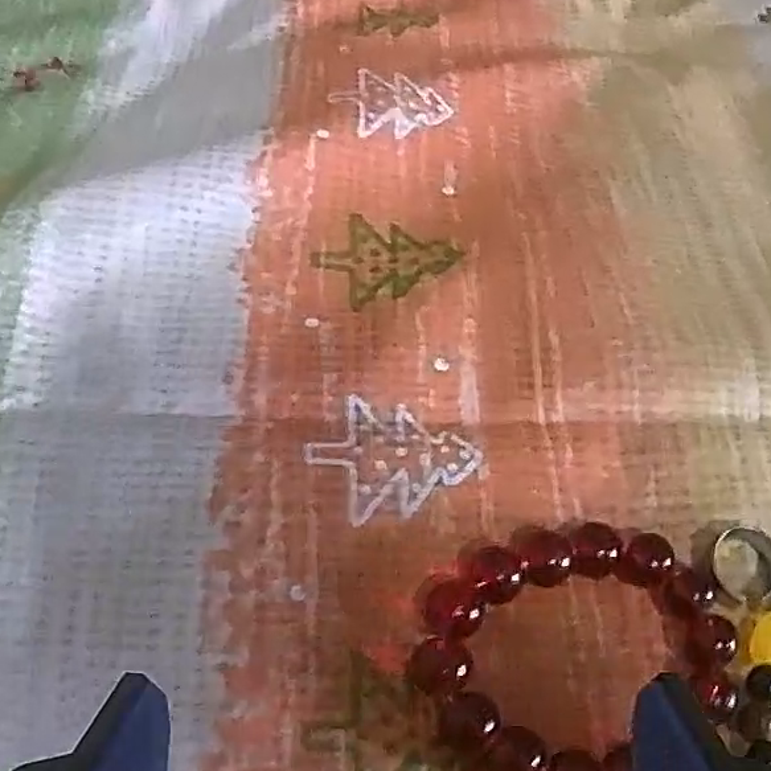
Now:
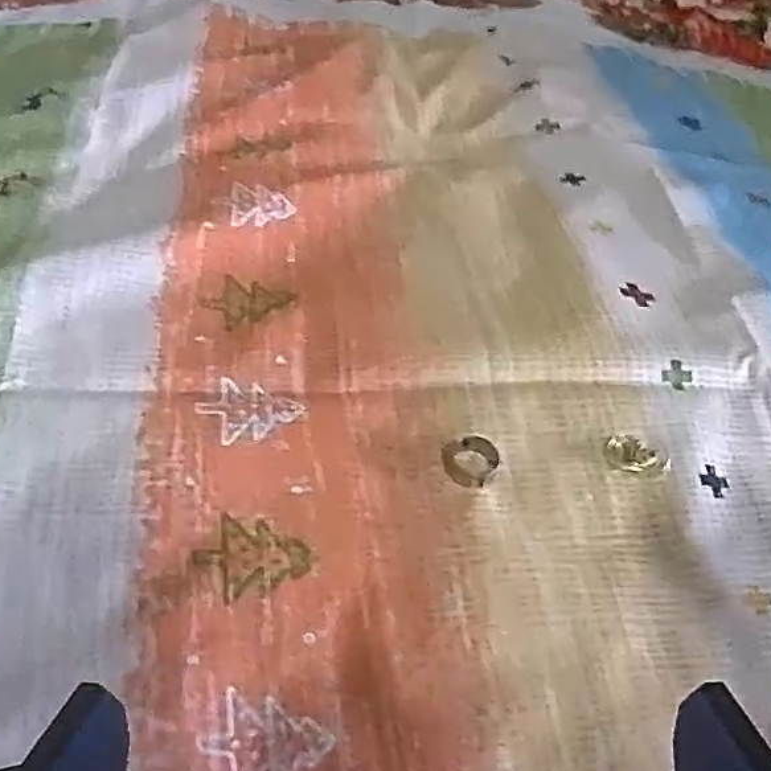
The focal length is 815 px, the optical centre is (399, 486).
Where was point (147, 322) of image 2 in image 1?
[228, 293]
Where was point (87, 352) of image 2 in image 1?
[133, 347]
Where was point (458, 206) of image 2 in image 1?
[681, 119]
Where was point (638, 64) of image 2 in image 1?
out of view
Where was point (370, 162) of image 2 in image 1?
[552, 47]
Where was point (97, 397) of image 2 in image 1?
[147, 427]
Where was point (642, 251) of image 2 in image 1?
out of view
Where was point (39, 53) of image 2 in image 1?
out of view
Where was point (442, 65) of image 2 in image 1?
out of view
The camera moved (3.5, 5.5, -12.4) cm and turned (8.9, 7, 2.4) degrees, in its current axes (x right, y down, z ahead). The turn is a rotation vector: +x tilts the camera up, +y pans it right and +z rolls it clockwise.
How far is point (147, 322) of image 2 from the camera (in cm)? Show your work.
Same point in image 1: (228, 293)
Lens distortion: too large to triangulate
Depth by eye ≈ 34.3 cm
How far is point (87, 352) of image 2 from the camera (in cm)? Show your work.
Same point in image 1: (133, 347)
Lens distortion: too large to triangulate
Depth by eye ≈ 32.7 cm
